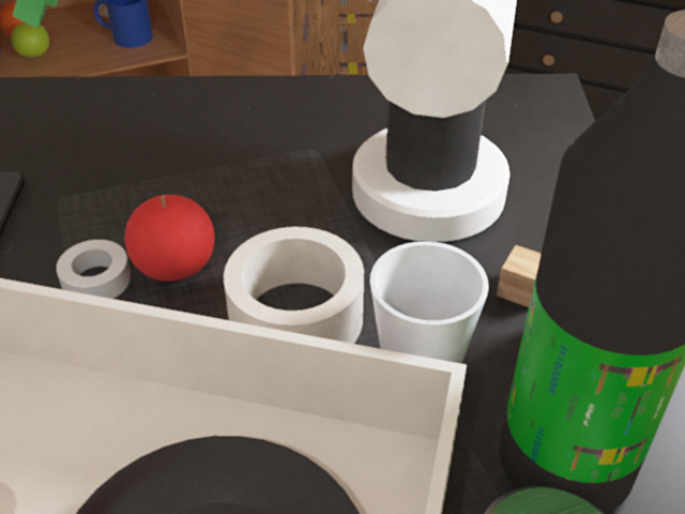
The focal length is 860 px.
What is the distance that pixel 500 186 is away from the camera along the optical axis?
72.5 centimetres

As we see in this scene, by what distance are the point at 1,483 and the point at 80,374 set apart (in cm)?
9.5

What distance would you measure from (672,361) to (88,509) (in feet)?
1.132

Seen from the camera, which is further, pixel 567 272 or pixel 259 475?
pixel 259 475

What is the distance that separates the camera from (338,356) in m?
0.542

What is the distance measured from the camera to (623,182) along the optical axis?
15.04 inches

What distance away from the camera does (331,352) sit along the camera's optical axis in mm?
542

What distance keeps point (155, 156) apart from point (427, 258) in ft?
1.093

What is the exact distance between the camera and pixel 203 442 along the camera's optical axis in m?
0.552

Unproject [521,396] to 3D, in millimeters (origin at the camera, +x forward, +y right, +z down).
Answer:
(508, 105, 82)

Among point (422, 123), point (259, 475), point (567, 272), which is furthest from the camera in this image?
point (422, 123)

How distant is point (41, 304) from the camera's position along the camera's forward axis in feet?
1.905

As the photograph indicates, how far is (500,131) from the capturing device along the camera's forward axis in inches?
33.17

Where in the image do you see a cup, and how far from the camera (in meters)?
(427,296), 0.615 meters

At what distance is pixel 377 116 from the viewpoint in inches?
33.91

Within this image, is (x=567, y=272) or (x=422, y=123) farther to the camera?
(x=422, y=123)

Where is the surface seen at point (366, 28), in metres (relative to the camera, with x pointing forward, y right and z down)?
(2.286, 0.064, -0.606)

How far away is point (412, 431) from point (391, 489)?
45mm

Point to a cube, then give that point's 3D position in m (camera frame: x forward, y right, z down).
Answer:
(518, 275), at (0.654, 0.133, 0.014)
